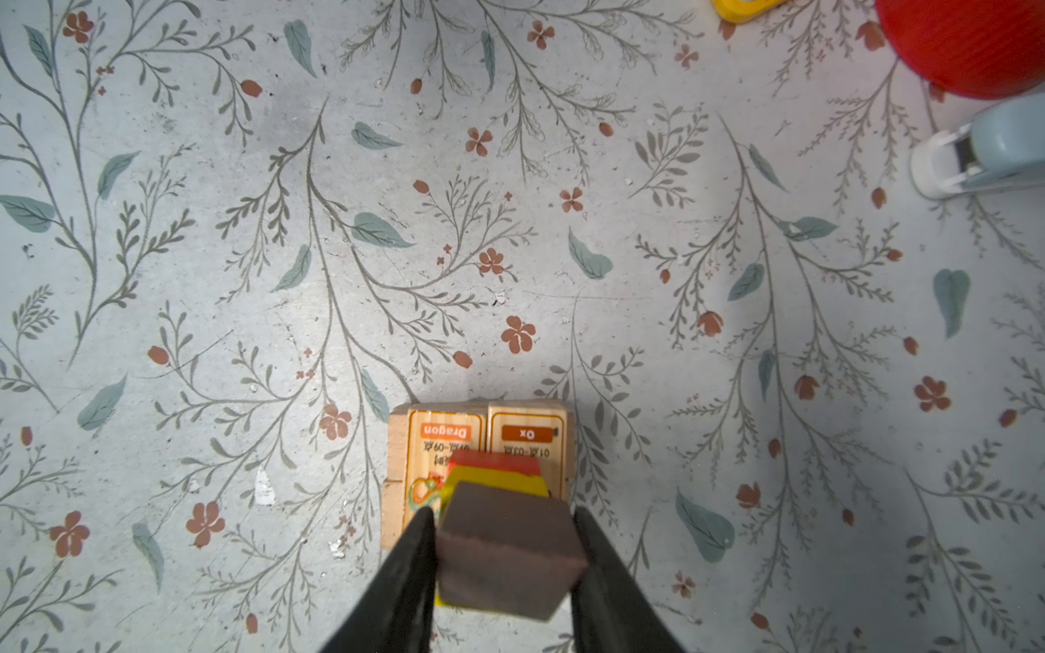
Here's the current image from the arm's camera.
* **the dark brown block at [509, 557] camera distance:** 7.5 centimeters
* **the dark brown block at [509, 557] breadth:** 3.1 centimeters
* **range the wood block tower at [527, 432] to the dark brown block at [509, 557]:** 5.8 centimeters
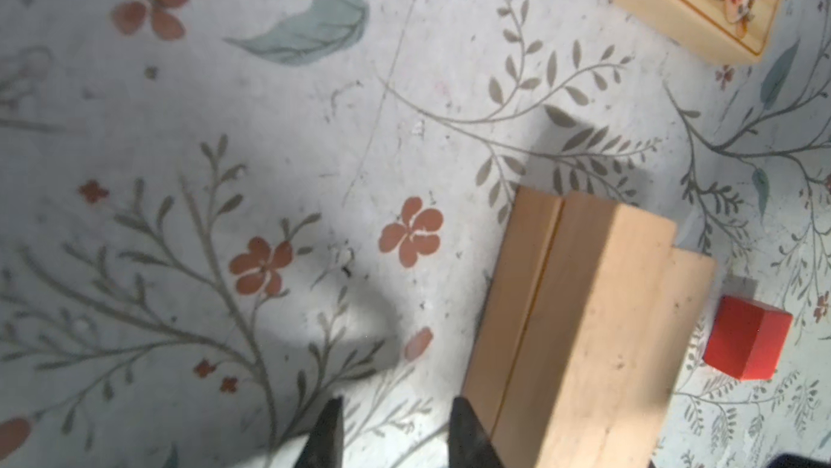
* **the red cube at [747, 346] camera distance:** 16.8 centimeters
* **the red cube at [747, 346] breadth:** 3.1 centimeters
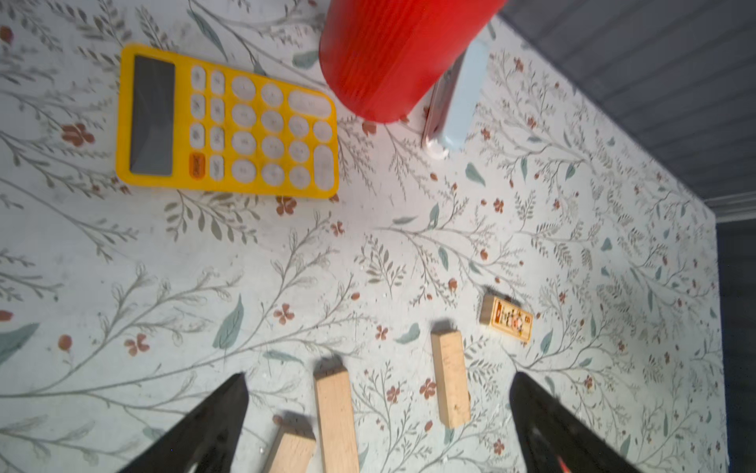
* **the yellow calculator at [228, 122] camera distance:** 18.8 centimeters
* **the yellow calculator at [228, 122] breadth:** 8.6 centimeters
